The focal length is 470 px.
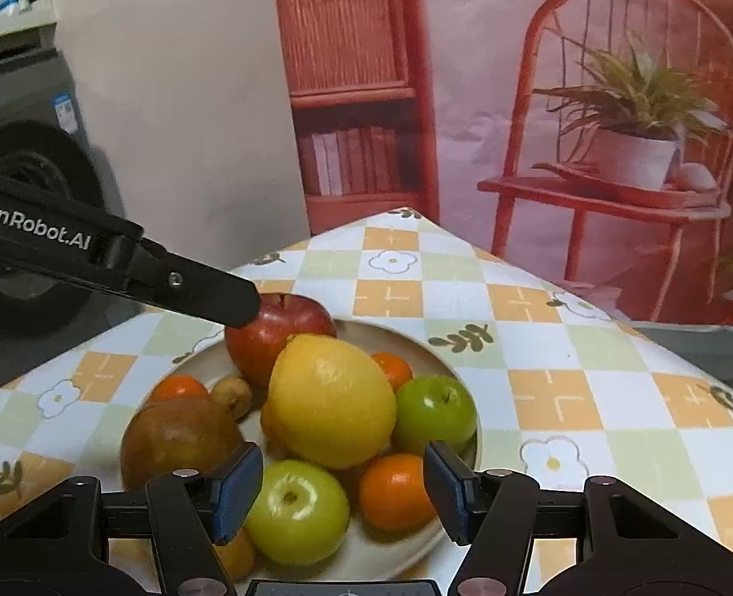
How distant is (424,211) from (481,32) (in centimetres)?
29.2

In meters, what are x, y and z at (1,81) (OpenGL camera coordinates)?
(-0.768, 0.491, -0.715)

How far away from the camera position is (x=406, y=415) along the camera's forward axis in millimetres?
221

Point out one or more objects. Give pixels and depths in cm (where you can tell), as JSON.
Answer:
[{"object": "plain cream wall", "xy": [187, 105], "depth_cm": 97.7}, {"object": "green apple", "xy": [297, 514], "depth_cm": 18.0}, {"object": "grey front-loading washing machine", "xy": [15, 175]}, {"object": "plate", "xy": [448, 366]}]

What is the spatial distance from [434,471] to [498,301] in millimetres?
276

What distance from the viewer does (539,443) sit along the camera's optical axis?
253mm

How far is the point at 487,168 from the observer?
0.688 m

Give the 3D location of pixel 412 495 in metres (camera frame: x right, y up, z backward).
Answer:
(0.021, -0.087, -0.196)

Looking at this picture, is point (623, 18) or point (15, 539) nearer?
point (15, 539)

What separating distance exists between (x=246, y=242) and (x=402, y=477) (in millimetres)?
1037

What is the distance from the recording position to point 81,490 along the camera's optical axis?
76 mm

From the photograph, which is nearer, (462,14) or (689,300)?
(462,14)

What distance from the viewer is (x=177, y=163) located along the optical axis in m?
1.062

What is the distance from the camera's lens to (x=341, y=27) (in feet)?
1.932

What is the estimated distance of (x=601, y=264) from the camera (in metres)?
0.740

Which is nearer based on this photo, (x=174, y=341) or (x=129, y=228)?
(x=129, y=228)

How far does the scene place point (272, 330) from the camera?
264 mm

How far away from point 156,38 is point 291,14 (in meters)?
0.515
